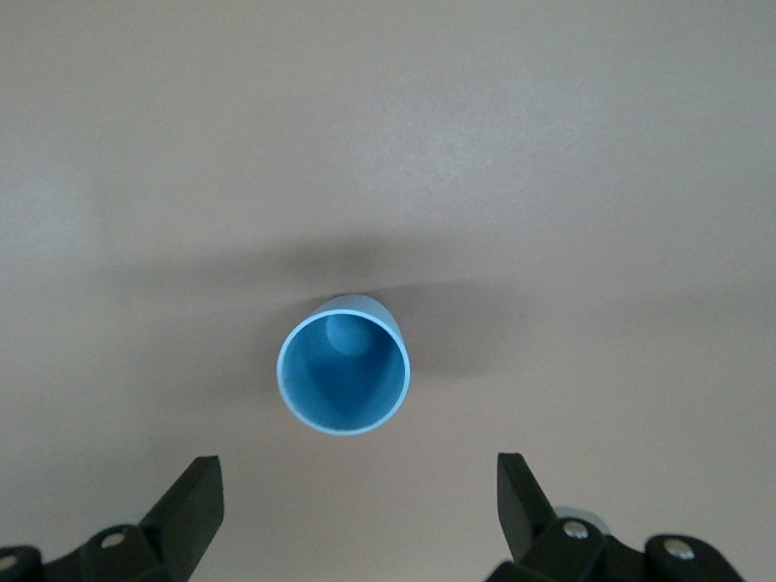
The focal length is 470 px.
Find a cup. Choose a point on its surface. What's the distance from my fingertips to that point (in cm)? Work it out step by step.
Where the fingertips would meet: at (360, 463), depth ≈ 16.4 cm
Cup: at (343, 360), depth ≈ 37.9 cm
Ahead = object depth - fingertip depth = 37.9 - 16.4 = 21.5 cm
Right of the fingertips ≈ -2.7 cm
Down from the fingertips ≈ -0.5 cm
Total distance = sqrt(ahead^2 + right^2 + down^2) = sqrt(21.5^2 + (-2.7)^2 + (-0.5)^2) = 21.7 cm
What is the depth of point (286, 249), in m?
0.373
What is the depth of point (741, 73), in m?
0.346
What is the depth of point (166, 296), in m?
0.380
